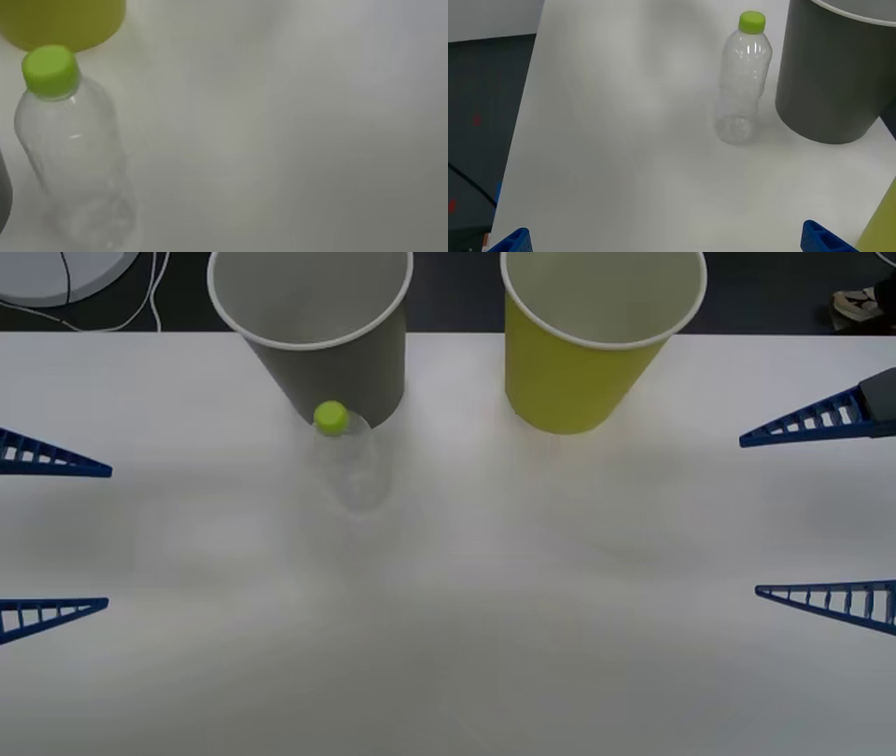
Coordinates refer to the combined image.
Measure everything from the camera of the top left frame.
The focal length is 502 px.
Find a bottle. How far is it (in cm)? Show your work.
Position in the image: (76, 160)
Endpoints: (32, 167), (117, 132)
Size in pixels = √((117 − 32)² + (167 − 132)²) = 92 px
Actual size ≈ 6.0 cm
Distance = focal length × actual size / size in pixels = 502 × 6.0 / 92 = 32.7 cm
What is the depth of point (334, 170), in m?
0.52
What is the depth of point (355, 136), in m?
0.55
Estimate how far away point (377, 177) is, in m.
0.52
